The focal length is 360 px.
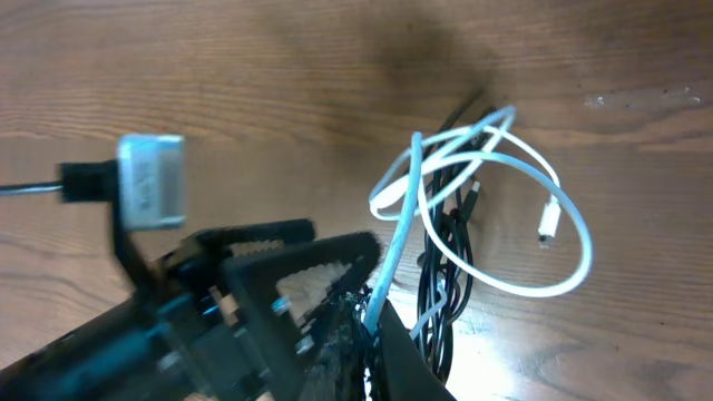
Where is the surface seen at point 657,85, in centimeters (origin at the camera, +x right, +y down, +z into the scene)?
(26.3, -9.8, 30.9)

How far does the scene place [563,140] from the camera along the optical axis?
0.335m

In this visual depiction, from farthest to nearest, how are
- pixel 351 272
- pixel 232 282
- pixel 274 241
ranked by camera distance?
pixel 274 241 > pixel 351 272 > pixel 232 282

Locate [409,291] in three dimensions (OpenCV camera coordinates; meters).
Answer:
(0.060, 0.099, 0.387)

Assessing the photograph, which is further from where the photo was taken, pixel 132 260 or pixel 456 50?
pixel 456 50

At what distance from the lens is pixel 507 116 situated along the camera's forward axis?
350mm

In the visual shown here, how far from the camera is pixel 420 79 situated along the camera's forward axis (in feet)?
1.254

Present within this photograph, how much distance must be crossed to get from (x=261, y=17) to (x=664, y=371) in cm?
55.7

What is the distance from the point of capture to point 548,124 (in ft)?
1.112

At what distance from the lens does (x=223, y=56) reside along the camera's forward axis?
474mm

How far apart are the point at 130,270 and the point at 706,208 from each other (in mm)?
416

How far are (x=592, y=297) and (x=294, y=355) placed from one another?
0.992 ft

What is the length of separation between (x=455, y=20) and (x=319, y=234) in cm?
27.3

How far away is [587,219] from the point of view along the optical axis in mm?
328

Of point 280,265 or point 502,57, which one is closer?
point 280,265

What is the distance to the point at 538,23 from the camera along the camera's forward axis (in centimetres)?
34.2

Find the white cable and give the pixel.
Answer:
(373,321)

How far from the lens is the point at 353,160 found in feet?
1.343
